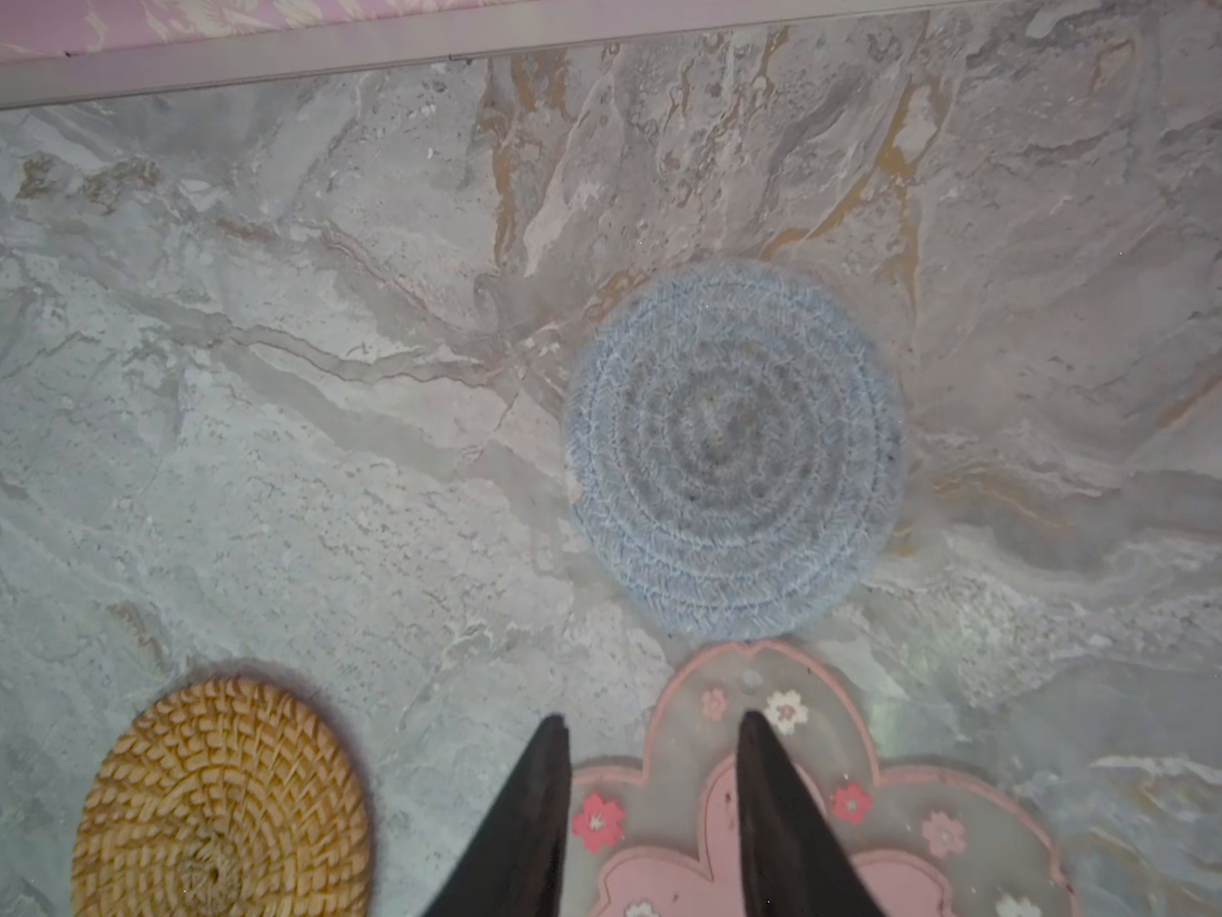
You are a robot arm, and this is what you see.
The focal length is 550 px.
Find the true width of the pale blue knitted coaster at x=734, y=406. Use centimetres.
approximately 10.3 cm

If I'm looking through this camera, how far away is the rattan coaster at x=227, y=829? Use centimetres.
approximately 17.7 cm

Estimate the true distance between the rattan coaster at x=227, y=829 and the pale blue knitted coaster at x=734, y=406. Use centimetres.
approximately 20.7 cm

